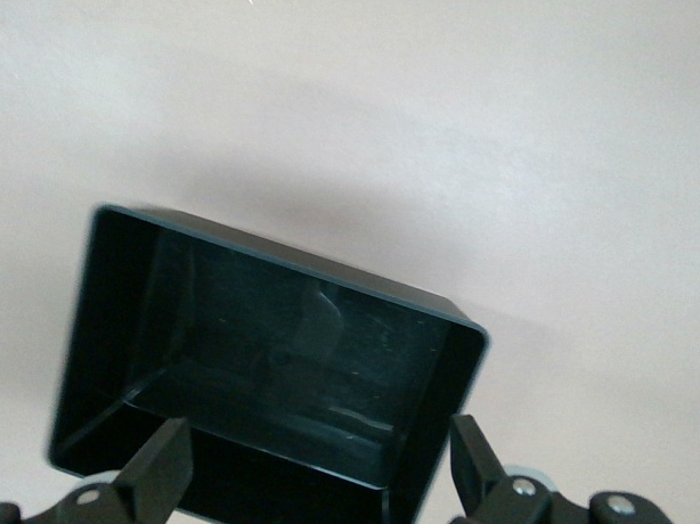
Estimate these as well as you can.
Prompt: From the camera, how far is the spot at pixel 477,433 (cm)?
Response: 13.2 centimetres

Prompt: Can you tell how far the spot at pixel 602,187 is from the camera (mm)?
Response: 404 millimetres

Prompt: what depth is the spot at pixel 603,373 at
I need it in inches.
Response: 17.2 inches

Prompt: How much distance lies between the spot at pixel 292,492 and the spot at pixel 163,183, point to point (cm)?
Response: 33.0 centimetres

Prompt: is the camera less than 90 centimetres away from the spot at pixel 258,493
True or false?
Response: true

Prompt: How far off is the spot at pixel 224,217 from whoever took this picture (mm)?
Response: 436 millimetres

